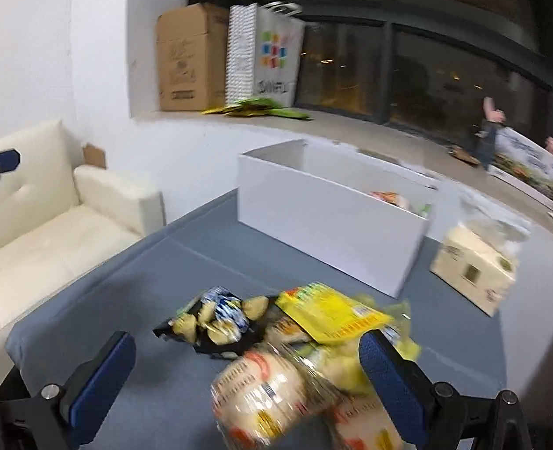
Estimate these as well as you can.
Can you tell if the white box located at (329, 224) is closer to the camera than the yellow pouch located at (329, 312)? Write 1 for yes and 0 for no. 0
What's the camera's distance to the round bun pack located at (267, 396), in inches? Looks like 6.7 in.
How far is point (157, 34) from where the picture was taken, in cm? It's 70.8 cm away.
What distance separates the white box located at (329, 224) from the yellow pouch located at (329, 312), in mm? 134 mm
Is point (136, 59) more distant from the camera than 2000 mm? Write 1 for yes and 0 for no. 0
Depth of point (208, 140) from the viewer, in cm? The camera is 66.3 cm from point (208, 140).
